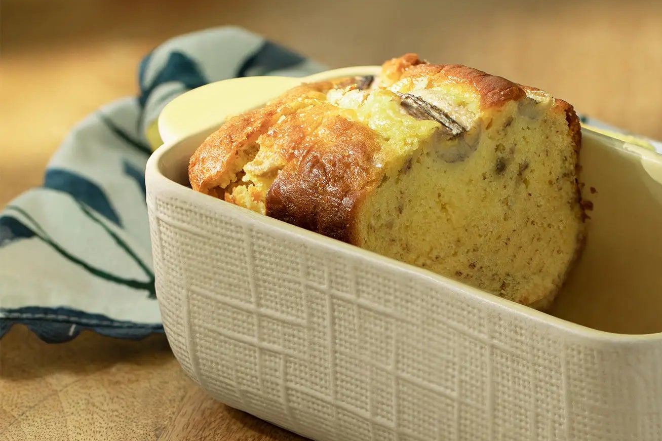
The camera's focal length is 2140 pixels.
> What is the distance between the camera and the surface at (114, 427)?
79.6 centimeters
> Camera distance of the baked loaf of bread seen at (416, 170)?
74.4 centimeters
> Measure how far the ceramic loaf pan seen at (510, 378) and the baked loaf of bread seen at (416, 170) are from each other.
9.7 centimeters
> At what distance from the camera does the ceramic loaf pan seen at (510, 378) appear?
68.3 centimeters
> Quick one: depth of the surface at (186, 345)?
76.5 centimeters
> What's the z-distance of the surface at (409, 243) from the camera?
74.9 centimeters
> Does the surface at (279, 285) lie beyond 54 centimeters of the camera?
yes
